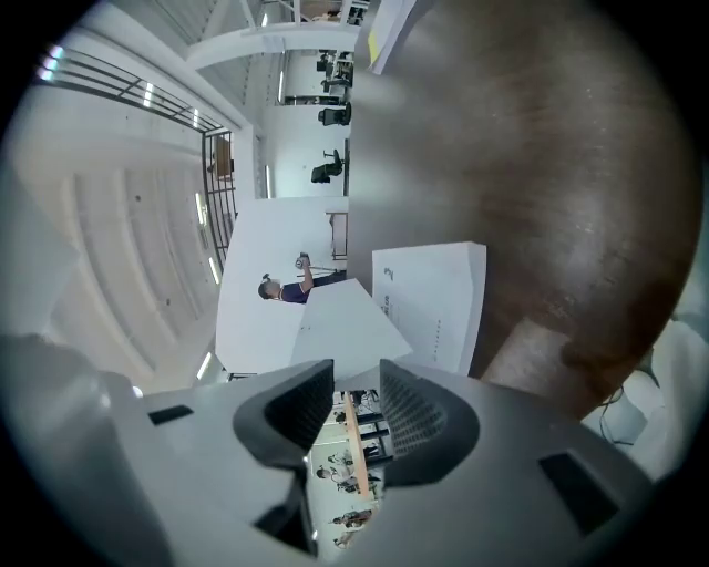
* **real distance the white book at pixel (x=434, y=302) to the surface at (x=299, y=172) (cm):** 527
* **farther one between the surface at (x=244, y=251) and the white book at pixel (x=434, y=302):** surface at (x=244, y=251)
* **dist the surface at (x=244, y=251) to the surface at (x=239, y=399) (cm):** 304
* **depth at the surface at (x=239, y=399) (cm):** 5
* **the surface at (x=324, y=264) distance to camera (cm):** 271
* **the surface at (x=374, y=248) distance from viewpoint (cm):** 39
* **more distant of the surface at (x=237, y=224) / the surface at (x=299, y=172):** surface at (x=299, y=172)
